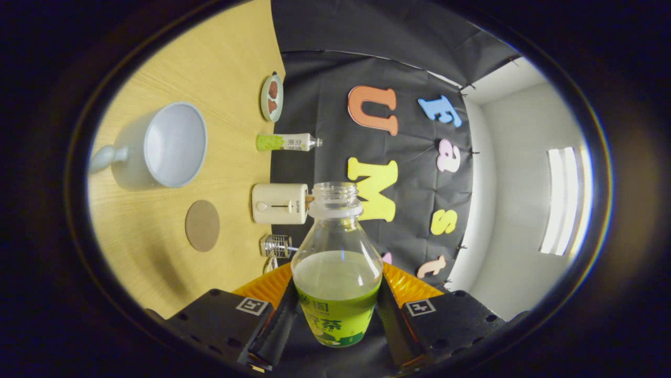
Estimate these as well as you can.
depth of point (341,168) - 29.8 inches
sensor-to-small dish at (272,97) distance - 18.8 inches
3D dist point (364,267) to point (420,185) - 35.1 inches
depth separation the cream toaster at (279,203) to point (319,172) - 10.6 inches
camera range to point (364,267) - 3.9 inches
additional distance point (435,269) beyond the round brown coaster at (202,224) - 28.7 inches
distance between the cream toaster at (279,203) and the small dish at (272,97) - 17.2 inches
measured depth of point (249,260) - 18.7 inches
